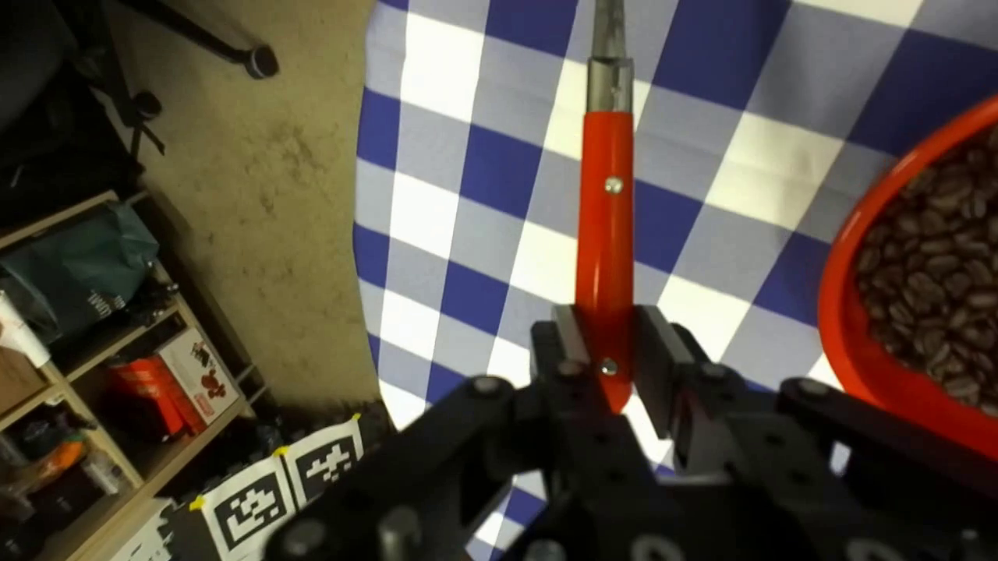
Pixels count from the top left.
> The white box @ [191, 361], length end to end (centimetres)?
29.0 centimetres.
